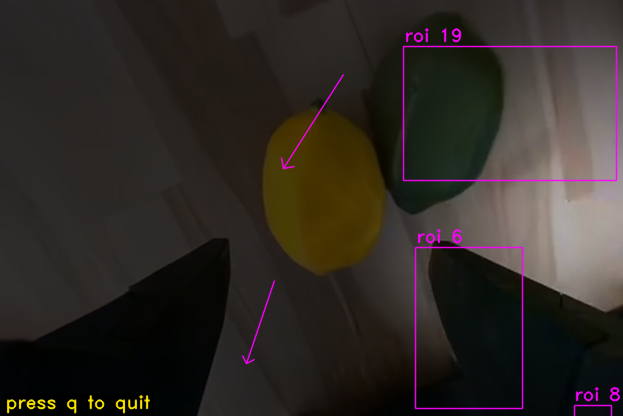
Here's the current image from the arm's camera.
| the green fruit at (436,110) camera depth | 15 centimetres |
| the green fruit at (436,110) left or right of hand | Right |
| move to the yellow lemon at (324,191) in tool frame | Left by 0 centimetres / up by 0 centimetres / forward by 5 centimetres |
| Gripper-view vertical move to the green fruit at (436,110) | Up |
